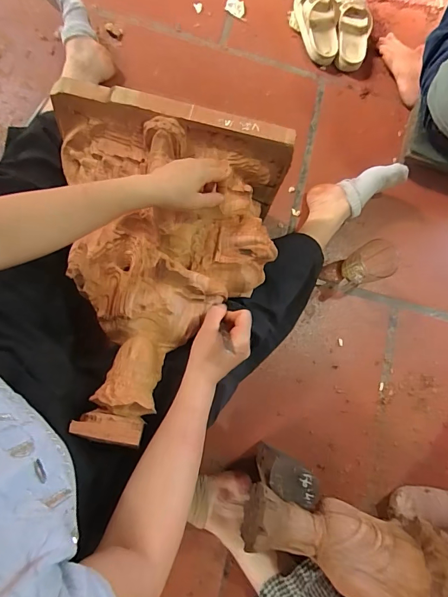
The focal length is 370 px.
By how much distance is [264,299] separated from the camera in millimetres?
658

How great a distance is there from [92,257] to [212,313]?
21.5 cm

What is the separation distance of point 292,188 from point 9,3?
30.72 inches

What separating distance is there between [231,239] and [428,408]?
56.5 centimetres

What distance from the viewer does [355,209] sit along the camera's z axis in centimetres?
78.5

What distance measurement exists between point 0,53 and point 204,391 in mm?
869

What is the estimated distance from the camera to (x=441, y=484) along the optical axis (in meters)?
0.764

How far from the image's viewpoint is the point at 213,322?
512 mm

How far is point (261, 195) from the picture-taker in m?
0.738

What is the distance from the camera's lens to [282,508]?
56.7 cm

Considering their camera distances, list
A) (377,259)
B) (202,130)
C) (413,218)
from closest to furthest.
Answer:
(202,130)
(377,259)
(413,218)

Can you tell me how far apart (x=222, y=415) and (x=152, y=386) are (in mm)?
292

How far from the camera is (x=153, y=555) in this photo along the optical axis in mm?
374

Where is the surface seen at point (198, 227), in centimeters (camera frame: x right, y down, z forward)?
(-4.2, -11.5, 59.7)

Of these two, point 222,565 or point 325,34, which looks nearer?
point 222,565

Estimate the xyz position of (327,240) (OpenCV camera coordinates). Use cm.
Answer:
(21.8, -12.4, 79.1)

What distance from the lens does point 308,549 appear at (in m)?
0.550

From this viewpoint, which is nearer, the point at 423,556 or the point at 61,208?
the point at 61,208

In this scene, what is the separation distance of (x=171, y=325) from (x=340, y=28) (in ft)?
2.875

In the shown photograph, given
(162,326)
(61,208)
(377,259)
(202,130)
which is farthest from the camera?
(377,259)

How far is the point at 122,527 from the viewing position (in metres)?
0.383

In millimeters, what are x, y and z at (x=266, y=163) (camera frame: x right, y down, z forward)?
(76, -241, 658)

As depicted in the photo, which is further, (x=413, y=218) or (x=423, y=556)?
(x=413, y=218)
